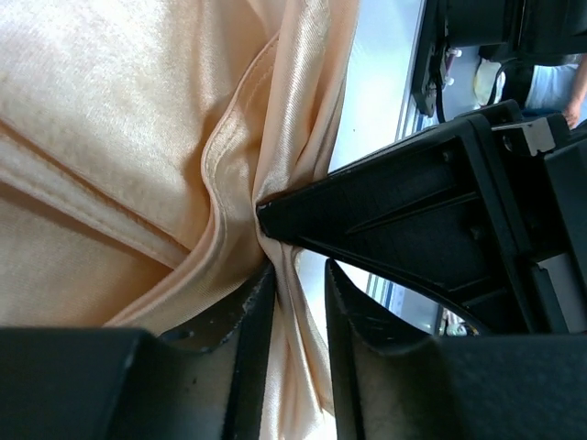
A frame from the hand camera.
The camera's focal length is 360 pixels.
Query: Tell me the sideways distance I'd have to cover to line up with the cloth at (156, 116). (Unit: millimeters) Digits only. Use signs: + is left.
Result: 40
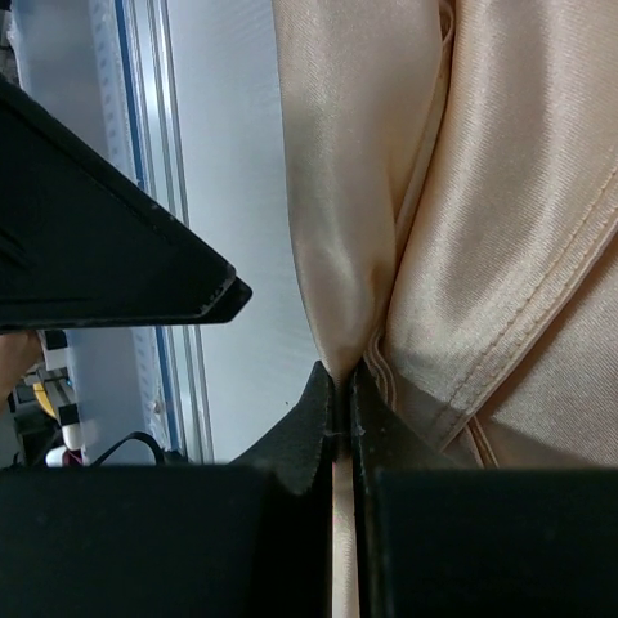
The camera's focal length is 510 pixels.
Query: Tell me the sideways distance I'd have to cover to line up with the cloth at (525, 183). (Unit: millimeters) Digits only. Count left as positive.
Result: -38
